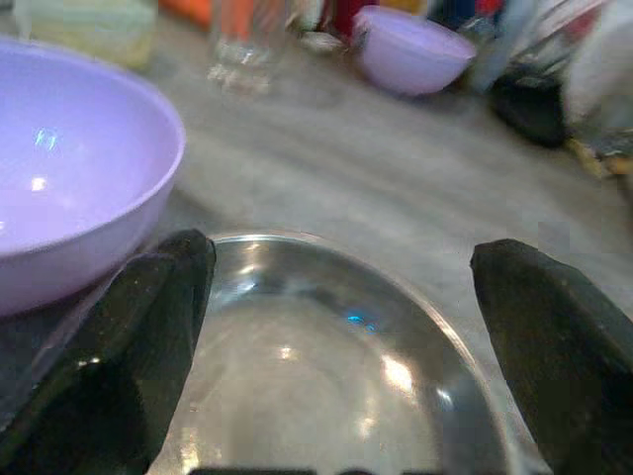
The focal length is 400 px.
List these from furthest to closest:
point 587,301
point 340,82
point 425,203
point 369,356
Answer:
point 340,82 > point 425,203 > point 369,356 > point 587,301

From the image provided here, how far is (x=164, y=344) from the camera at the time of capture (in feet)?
0.22

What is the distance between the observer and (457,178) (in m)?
0.34

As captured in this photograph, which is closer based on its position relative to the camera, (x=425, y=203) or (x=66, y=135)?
(x=66, y=135)

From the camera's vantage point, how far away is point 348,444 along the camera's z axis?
15.0 cm

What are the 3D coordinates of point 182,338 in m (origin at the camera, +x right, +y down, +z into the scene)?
(-0.025, 0.020, 0.076)

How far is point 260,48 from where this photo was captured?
33.0 centimetres

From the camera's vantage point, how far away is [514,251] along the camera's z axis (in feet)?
0.28

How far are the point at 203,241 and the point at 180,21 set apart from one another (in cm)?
41.0

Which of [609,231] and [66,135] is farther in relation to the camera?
[609,231]

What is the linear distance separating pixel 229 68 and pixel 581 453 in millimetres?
350

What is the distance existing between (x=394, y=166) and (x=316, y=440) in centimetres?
22.6

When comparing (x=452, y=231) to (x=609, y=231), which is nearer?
(x=452, y=231)

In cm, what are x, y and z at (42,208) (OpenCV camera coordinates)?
(-12.8, -1.1, 18.8)

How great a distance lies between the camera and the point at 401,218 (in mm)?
273

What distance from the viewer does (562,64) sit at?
1.507 feet

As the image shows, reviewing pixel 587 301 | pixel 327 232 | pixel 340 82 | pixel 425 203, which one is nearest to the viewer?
pixel 587 301

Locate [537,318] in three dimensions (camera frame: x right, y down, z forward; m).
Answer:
(0.042, 0.016, 0.074)

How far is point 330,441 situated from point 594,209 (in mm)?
351

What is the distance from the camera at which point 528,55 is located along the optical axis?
0.48m

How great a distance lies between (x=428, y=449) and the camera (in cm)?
14.6

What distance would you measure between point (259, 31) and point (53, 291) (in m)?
0.27

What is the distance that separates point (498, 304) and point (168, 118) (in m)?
0.15
